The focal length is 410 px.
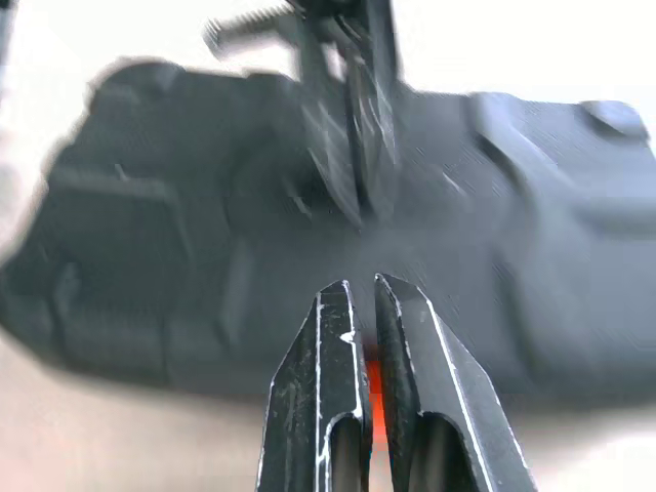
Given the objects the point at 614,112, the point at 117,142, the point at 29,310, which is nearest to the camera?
the point at 29,310

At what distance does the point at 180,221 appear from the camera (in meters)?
0.150

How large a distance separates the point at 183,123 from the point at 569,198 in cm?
16.1

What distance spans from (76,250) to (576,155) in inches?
8.08

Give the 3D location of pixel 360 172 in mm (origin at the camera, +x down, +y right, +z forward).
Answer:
(-24, 13, 138)

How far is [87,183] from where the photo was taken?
0.494 feet

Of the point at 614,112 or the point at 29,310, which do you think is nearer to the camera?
the point at 29,310

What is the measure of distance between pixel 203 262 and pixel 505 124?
0.141 metres

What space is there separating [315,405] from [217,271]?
0.092 meters

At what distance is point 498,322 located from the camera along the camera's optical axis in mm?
138

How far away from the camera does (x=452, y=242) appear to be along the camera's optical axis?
0.151 meters

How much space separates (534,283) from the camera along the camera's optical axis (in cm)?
14.5

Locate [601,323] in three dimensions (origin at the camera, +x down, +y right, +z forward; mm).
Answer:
(27, 97, 141)

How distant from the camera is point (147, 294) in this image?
0.450 ft

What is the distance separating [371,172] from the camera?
0.450 ft

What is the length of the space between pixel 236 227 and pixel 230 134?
42 millimetres

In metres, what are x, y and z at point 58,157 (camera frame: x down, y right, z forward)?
(-0.034, -0.102, 0.156)

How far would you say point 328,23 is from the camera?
0.440 feet

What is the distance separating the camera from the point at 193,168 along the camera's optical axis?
160 millimetres

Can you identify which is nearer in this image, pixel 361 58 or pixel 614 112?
pixel 361 58

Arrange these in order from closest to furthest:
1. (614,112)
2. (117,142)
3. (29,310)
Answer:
(29,310) < (117,142) < (614,112)

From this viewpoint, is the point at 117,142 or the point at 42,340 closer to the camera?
the point at 42,340

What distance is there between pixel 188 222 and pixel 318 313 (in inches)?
3.55
